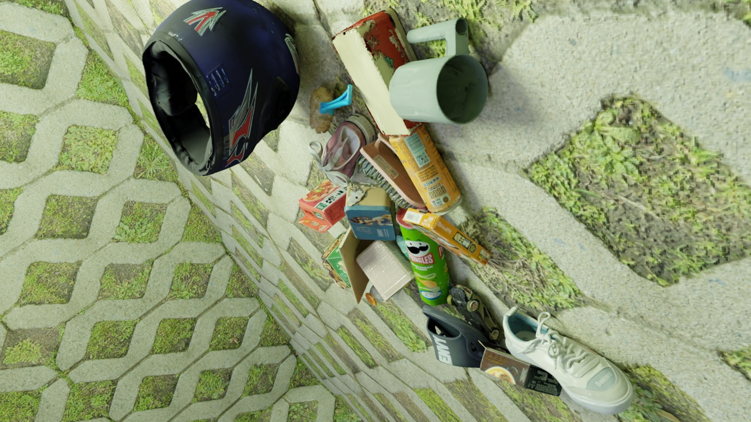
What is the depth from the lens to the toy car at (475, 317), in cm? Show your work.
Edges: (451, 287), (501, 337)
True size parallel to the image plane ≈ 13.8 cm
Size in the image = sqrt((501 - 451)^2 + (337 - 287)^2) = 71 px
Focal length ≈ 540 px
Depth = focal length * true size / size in the image = 540 * 13.8 / 71 = 105.0 cm
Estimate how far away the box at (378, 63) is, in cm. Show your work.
Edges: (360, 19), (413, 127)
True size parallel to the image plane ≈ 17.0 cm
Size in the image = sqrt((413 - 360)^2 + (127 - 19)^2) = 120 px
Depth = focal length * true size / size in the image = 540 * 17.0 / 120 = 76.5 cm
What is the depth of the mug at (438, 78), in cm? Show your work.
Edges: (455, 18), (455, 124)
True size parallel to the image plane ≈ 13.3 cm
Size in the image = 124 - 18 = 106 px
Depth = focal length * true size / size in the image = 540 * 13.3 / 106 = 67.8 cm
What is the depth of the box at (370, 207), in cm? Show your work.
Edges: (369, 184), (369, 240)
True size parallel to the image plane ≈ 10.8 cm
Size in the image = 240 - 184 = 56 px
Depth = focal length * true size / size in the image = 540 * 10.8 / 56 = 104.1 cm
